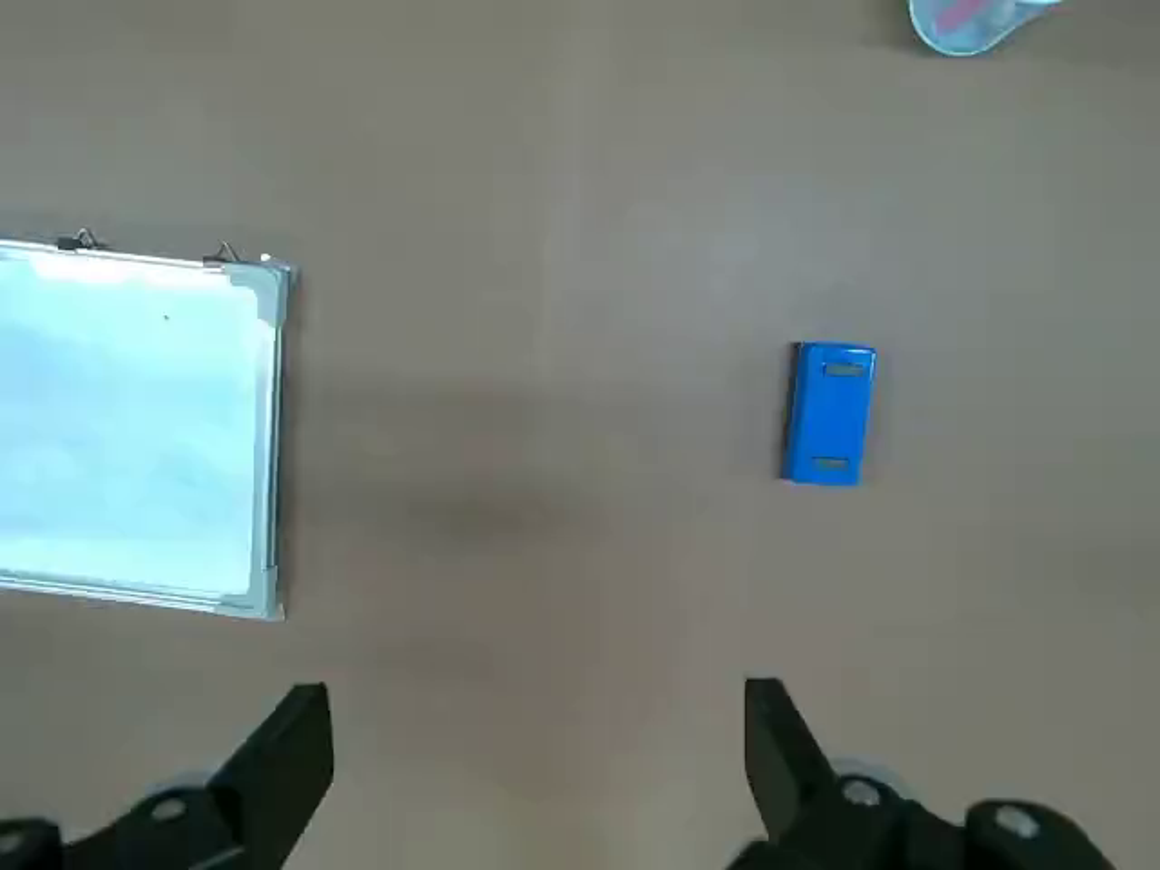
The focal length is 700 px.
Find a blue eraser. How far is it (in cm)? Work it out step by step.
Pixel: (836, 372)
Edges: (819, 485), (838, 343)
Apparent size = sqrt((838 - 819)**2 + (485 - 343)**2) = 143 px
True size ~ 10.9 cm
Depth = focal length * true size / apparent size = 700 * 10.9 / 143 = 53.4 cm
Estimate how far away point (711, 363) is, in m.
0.563
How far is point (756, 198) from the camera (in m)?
0.542
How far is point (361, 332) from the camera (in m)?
0.570
